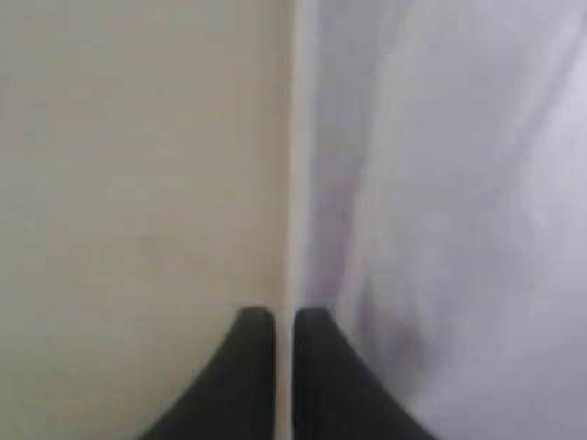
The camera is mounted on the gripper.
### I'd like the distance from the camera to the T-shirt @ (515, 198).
It's roughly 14.2 cm from the lens.

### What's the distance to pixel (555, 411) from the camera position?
Looks like 14.1 cm.

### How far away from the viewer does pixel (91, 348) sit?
I'd say 13.8 cm.

